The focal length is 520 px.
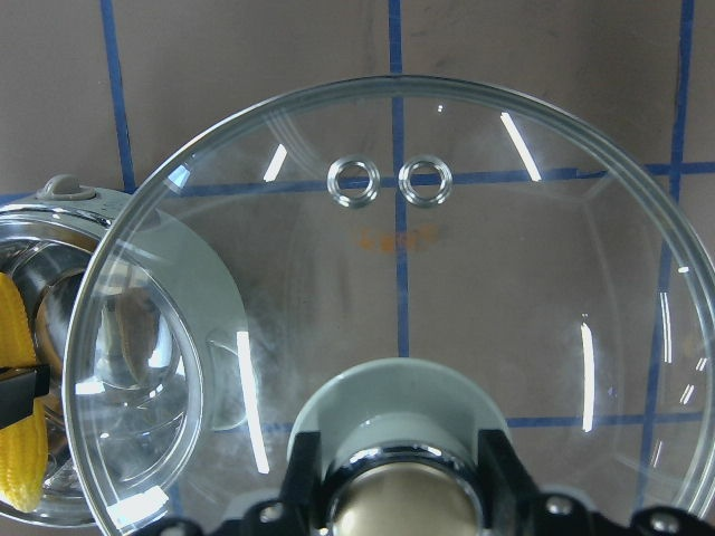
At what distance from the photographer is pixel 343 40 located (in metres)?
0.43

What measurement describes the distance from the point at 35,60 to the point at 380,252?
0.34 metres

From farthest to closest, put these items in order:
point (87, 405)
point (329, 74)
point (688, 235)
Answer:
point (329, 74)
point (87, 405)
point (688, 235)

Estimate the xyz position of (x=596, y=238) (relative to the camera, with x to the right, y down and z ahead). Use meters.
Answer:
(0.180, -0.020, 0.401)

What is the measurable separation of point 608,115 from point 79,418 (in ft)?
1.43

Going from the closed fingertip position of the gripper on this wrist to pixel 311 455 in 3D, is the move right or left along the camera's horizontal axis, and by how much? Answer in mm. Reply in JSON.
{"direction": "left", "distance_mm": 25}

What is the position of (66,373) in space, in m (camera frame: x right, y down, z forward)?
(-0.107, 0.039, 0.184)

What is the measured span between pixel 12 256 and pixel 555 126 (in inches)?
16.51

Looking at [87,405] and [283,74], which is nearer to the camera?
[87,405]

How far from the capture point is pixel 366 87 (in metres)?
0.17

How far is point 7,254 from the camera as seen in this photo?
0.40 metres

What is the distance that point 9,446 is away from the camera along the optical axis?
1.137ft

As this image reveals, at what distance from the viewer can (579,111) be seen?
1.430 feet

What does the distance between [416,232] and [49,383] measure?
29.2 centimetres

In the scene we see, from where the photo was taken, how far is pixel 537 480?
45.6cm

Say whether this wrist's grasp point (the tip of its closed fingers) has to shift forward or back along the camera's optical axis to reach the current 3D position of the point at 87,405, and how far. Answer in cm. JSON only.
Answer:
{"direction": "forward", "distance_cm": 3.2}

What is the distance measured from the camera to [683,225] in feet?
0.56

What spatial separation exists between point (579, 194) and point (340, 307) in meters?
0.20

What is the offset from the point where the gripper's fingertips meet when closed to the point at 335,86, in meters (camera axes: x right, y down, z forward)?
(-0.020, -0.118, 0.009)

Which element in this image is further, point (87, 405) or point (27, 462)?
point (27, 462)

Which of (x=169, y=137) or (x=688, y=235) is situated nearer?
(x=688, y=235)

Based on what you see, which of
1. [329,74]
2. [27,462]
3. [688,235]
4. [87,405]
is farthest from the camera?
[329,74]

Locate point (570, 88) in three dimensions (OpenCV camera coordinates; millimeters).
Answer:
(173, -147, 432)

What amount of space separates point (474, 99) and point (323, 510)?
0.433ft

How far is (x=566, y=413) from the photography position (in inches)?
18.47

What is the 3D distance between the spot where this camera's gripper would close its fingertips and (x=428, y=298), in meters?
0.31

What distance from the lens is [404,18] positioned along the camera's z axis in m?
0.42
